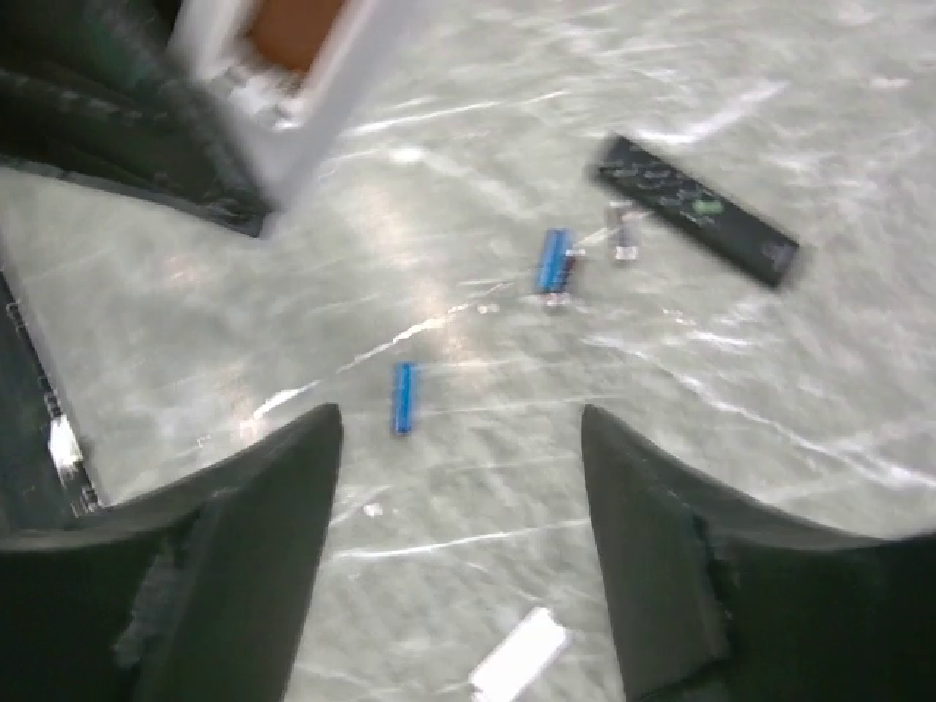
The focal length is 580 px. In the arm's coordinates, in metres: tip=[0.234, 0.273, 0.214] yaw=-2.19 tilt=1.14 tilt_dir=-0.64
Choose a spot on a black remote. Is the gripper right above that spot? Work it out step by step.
Black remote: pixel (629, 168)
Spot straight below the gripper: (459, 467)
Error right in the picture ~ 0.112 m
Error up in the picture ~ 0.198 m
Picture right, in the arm's axes = (cos(yaw), sin(yaw)) = (cos(-2.19), sin(-2.19)) = (-0.580, -0.814)
Picture up, in the arm's axes = (-sin(yaw), cos(yaw)) = (0.814, -0.580)
Move = error right * picture right + error up * picture up = 0.112 * (-0.580, -0.814) + 0.198 * (0.814, -0.580) = (0.096, -0.206) m
Goal = tip + move = (0.234, 0.273) + (0.096, -0.206) = (0.330, 0.067) m
Length of the move = sqrt(0.096**2 + (-0.206)**2) = 0.227 m
Lined up (within 0.02 m)? 0.227 >= 0.02, so no
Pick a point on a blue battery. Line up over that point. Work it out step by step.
Blue battery: pixel (404, 372)
Spot straight below the gripper: (459, 467)
Error right in the picture ~ -0.035 m
Error up in the picture ~ 0.057 m
Picture right, in the arm's axes = (cos(yaw), sin(yaw)) = (cos(-2.19), sin(-2.19)) = (-0.580, -0.814)
Picture up, in the arm's axes = (-sin(yaw), cos(yaw)) = (0.814, -0.580)
Move = error right * picture right + error up * picture up = -0.035 * (-0.580, -0.814) + 0.057 * (0.814, -0.580) = (0.067, -0.005) m
Goal = tip + move = (0.234, 0.273) + (0.067, -0.005) = (0.301, 0.268) m
Length of the move = sqrt(0.067**2 + (-0.005)**2) = 0.067 m
Lined up already (within 0.02 m)? 0.067 >= 0.02, so no
